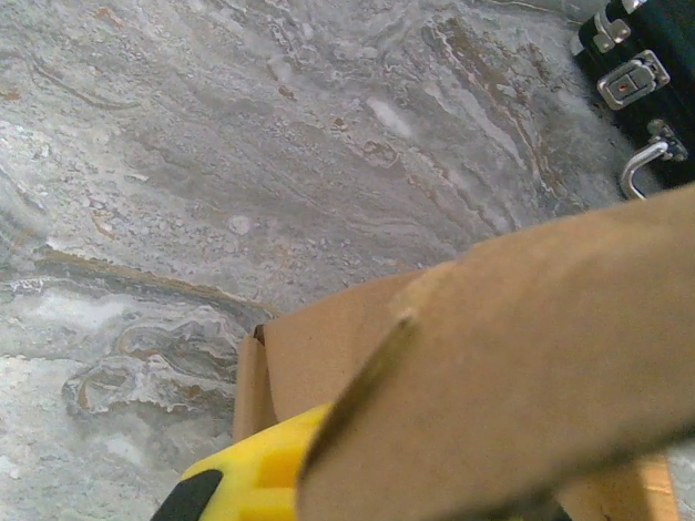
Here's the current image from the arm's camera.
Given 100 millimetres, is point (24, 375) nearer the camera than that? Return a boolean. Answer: false
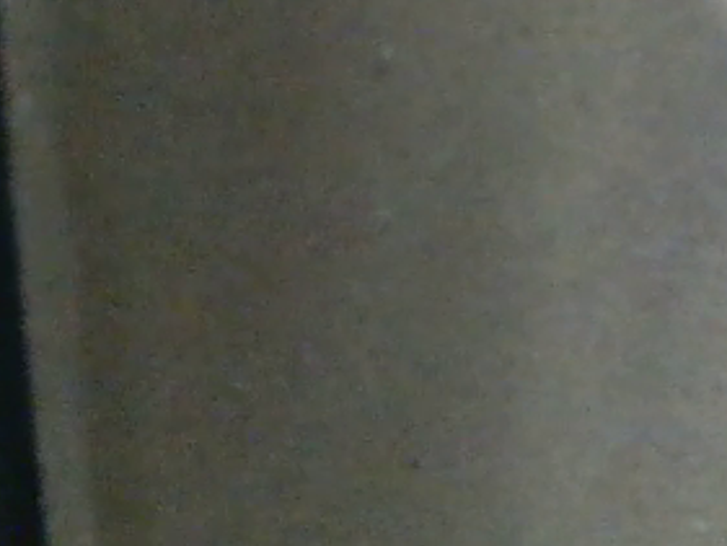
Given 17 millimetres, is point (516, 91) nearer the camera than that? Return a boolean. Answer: false
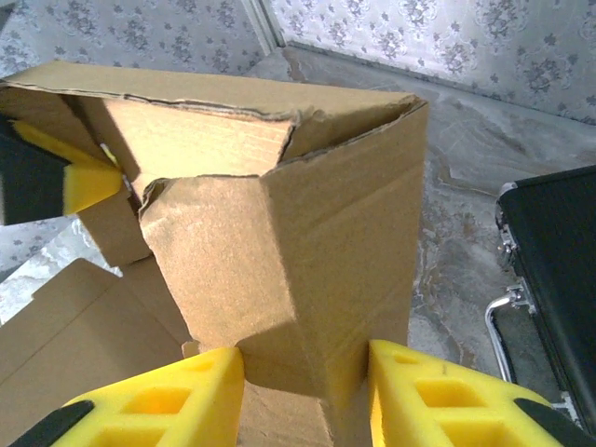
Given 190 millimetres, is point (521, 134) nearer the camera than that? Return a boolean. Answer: false
